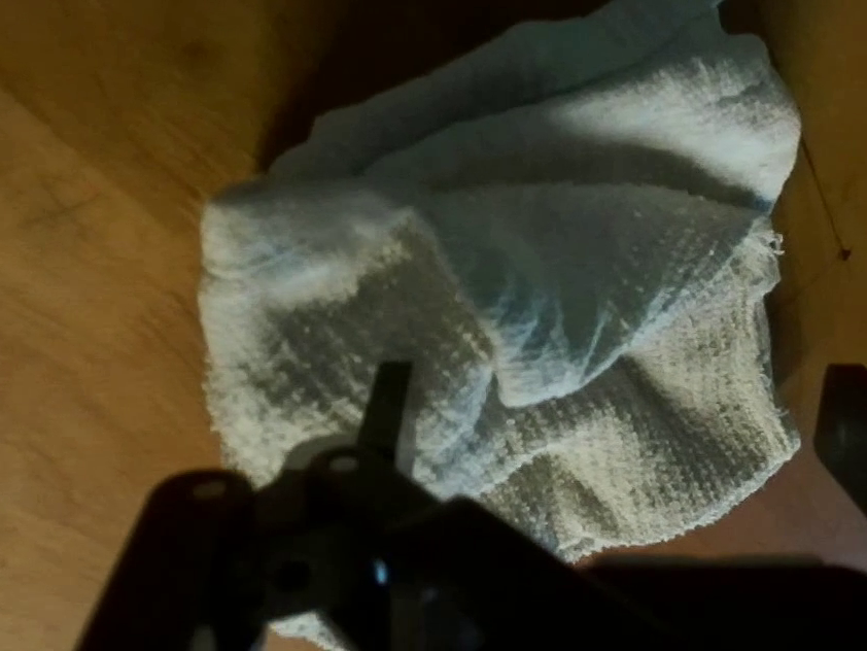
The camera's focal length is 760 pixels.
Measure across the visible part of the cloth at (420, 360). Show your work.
Actual size ≈ 15.9 cm
Endpoints: (224, 451), (775, 199)
Size in pixels = √((775 − 224)² + (451 − 199)²) = 606 px
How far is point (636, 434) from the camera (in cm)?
23.1
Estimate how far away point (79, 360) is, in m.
0.178
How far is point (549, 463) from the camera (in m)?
0.244
